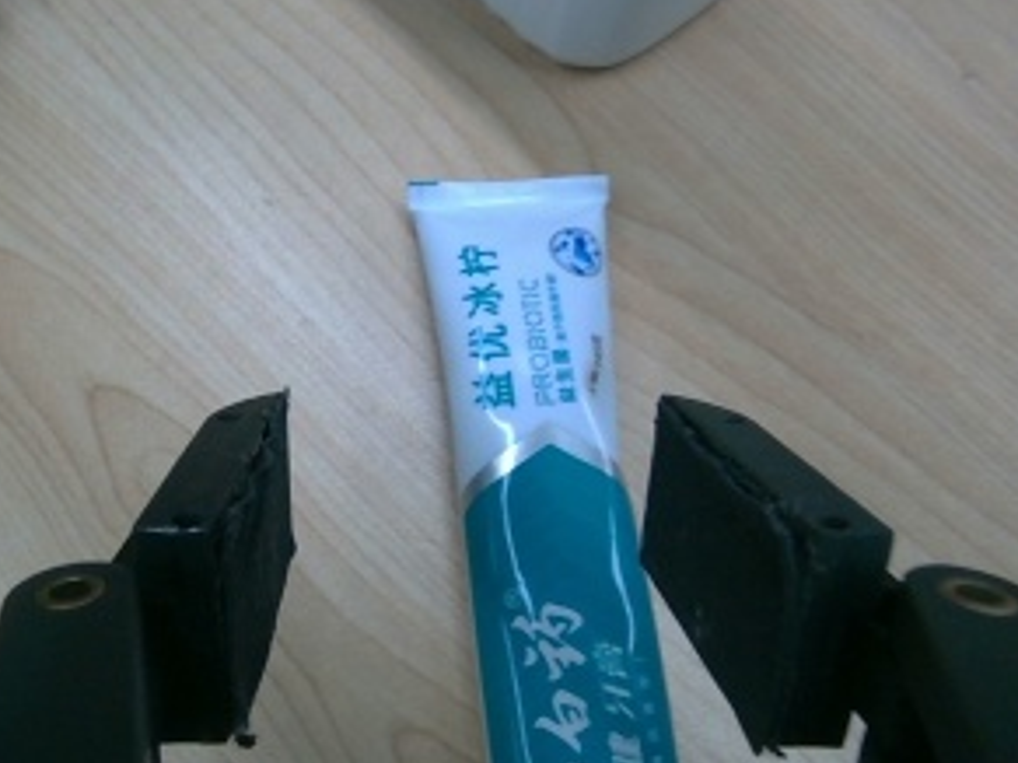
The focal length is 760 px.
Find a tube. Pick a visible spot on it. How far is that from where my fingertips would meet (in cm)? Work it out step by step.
Where the fingertips would meet: at (464, 446), depth: about 11.2 cm
Tube: at (512, 236), depth: about 16.8 cm
Forward = object depth - fingertip depth = 16.8 - 11.2 = 5.6 cm
Right of the fingertips: about 1.5 cm
Down from the fingertips: about -4.3 cm
Total distance = sqrt(forward^2 + right^2 + down^2) = sqrt(5.6^2 + 1.5^2 + (-4.3)^2) = 7.2 cm
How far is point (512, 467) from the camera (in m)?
0.15
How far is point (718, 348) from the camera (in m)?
0.17
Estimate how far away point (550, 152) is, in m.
0.19
